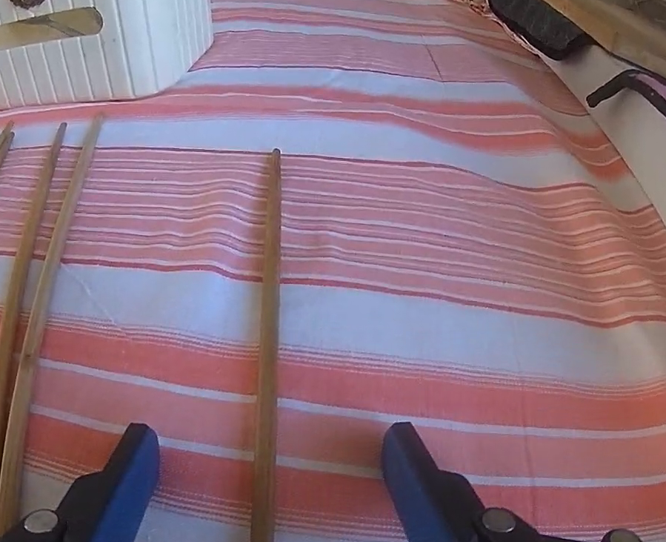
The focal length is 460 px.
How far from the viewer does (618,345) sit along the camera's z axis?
0.484 feet

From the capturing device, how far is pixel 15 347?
12.8 cm

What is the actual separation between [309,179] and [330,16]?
279 millimetres

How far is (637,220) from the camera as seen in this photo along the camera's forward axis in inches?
7.86

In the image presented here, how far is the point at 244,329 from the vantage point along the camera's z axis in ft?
0.469

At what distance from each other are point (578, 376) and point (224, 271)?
0.430ft

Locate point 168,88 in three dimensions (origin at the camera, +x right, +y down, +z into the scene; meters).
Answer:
(-0.102, -0.120, 0.263)

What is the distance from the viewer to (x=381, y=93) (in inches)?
10.46

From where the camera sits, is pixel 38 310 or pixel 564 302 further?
pixel 564 302

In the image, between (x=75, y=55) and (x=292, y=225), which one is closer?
(x=292, y=225)

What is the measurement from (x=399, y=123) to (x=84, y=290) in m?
0.180

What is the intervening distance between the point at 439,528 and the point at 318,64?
0.953 feet

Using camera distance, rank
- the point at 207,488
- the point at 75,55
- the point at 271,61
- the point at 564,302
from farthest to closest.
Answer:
the point at 271,61, the point at 75,55, the point at 564,302, the point at 207,488

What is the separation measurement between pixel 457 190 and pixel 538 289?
0.061 meters

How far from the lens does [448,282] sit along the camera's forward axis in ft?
0.537

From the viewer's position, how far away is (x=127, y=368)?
5.05 inches

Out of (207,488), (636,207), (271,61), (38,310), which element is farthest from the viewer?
(271,61)

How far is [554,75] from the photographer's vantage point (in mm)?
339

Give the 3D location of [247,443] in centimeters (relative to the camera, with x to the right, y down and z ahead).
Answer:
(-2.3, 4.7, 11.7)

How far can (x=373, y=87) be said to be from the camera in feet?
0.886

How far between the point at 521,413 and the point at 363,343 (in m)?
0.056

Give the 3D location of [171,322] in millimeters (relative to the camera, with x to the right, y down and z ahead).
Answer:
(-53, 17, 142)
